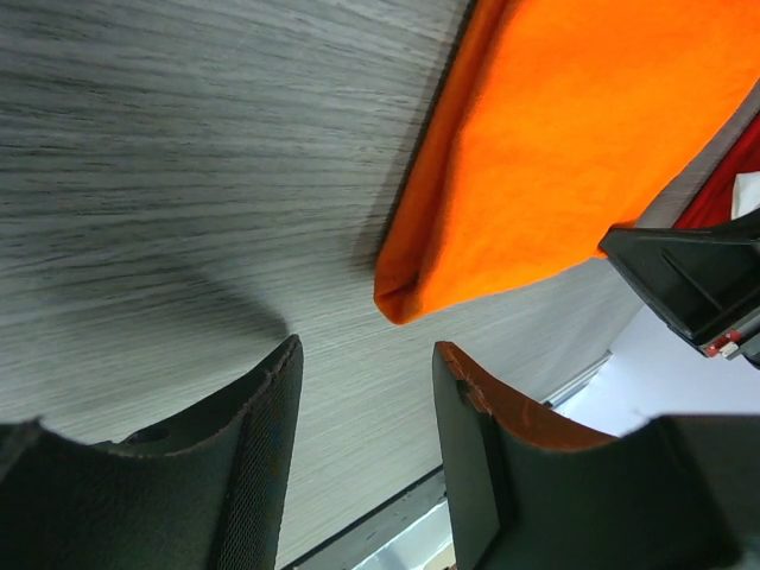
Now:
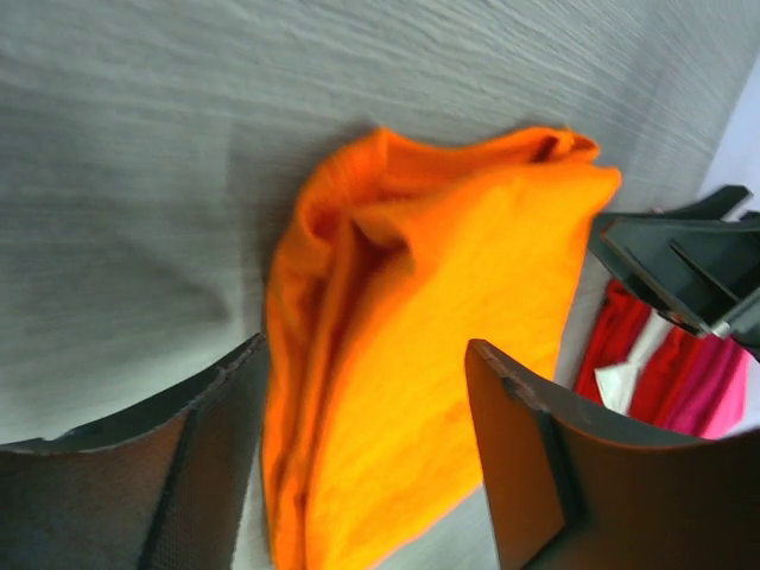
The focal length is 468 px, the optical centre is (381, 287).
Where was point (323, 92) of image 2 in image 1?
out of view
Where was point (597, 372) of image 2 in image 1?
[740, 177]
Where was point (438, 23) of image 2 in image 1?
out of view
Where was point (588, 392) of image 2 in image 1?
[711, 205]
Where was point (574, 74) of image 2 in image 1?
out of view
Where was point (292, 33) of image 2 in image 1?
out of view
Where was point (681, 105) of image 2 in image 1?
out of view
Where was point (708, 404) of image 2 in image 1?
out of view
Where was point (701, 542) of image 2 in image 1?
on the gripper
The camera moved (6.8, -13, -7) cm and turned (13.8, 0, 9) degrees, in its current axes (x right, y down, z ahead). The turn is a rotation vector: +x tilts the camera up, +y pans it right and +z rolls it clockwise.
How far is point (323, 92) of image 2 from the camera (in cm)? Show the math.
Match in image 1: out of view, so can't triangulate
Estimated depth ~ 14.9 cm
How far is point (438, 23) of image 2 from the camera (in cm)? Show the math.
Match in image 1: out of view, so can't triangulate
Estimated depth ~ 17.4 cm
